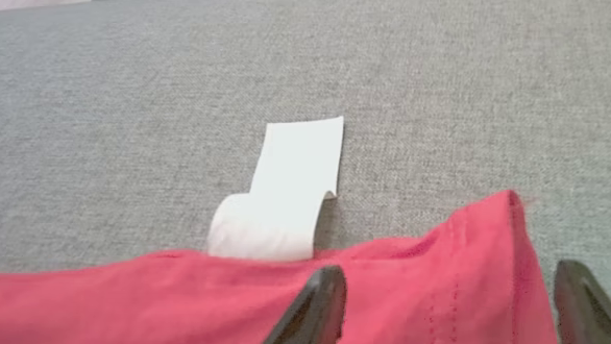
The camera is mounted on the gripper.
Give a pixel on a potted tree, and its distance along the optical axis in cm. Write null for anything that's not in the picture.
null

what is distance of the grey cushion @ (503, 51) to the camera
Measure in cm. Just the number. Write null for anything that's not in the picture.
17.8

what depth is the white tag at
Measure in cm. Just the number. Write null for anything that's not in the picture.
15.4

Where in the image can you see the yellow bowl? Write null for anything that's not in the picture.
null

